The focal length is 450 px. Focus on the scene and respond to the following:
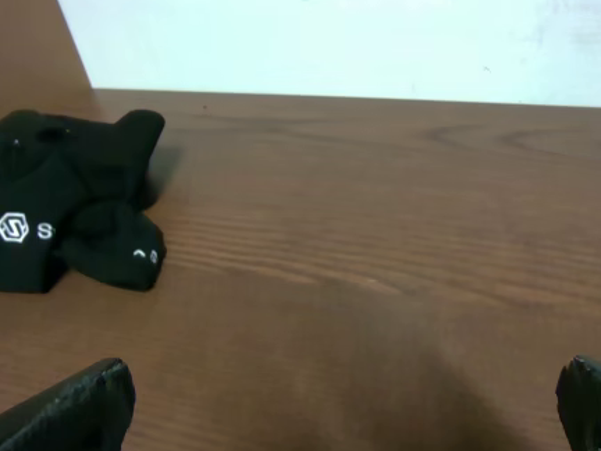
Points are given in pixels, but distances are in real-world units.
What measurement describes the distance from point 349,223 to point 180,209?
0.161m

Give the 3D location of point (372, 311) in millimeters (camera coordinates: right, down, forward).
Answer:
(50, 59, 310)

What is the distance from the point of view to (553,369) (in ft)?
0.842

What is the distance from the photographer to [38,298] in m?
0.363

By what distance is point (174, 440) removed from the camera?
25.6 cm

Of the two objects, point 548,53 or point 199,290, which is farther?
point 548,53

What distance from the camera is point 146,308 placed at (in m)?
0.340

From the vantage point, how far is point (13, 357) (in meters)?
0.319

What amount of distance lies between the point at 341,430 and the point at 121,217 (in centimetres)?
25.1

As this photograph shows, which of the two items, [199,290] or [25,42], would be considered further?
[25,42]

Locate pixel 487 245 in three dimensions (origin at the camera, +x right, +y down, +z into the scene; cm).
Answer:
(15.0, 1.6, 34.8)

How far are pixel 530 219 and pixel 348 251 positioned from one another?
0.159 metres

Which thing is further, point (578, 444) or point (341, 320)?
point (341, 320)

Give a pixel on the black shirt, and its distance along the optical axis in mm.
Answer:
[32,208], 367 mm

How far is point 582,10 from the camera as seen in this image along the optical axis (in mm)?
467

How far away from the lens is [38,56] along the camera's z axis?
0.640 metres

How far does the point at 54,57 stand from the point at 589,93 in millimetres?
714

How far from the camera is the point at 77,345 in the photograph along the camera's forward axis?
0.320 meters

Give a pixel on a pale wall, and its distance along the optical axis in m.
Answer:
(457,28), 0.519 m
